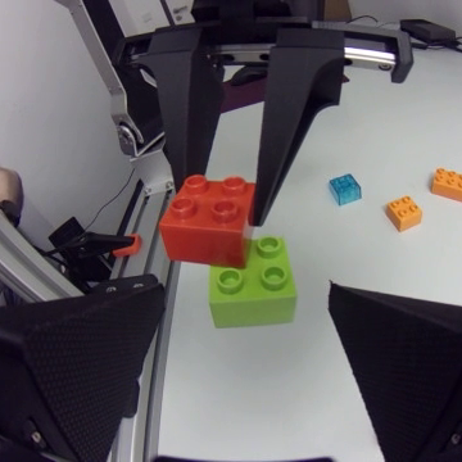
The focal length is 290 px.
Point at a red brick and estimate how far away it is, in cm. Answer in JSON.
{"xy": [208, 218], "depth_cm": 10.8}
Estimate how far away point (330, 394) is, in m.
0.208
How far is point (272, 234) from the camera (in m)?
0.356
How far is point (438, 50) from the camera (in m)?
0.677
